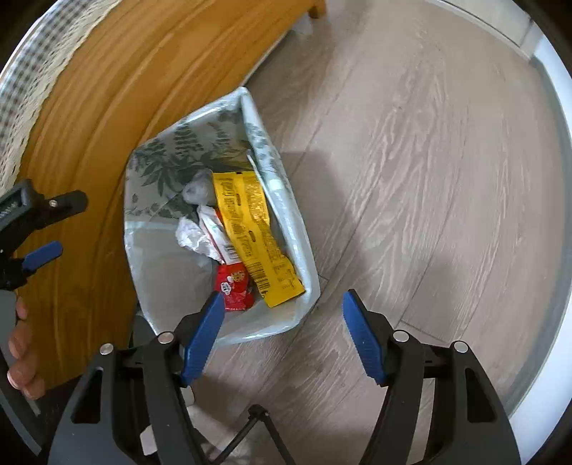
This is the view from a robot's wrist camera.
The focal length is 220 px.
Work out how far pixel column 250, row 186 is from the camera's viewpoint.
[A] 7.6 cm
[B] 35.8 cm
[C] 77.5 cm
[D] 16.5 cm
[B]
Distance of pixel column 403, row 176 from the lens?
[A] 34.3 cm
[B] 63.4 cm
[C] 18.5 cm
[A]
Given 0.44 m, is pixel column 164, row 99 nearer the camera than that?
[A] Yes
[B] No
[A]
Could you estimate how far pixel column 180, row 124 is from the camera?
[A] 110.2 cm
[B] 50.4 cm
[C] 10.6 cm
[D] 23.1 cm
[D]
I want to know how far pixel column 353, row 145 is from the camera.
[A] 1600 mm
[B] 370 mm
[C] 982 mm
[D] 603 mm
[B]
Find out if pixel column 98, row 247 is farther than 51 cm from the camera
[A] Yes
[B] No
[B]
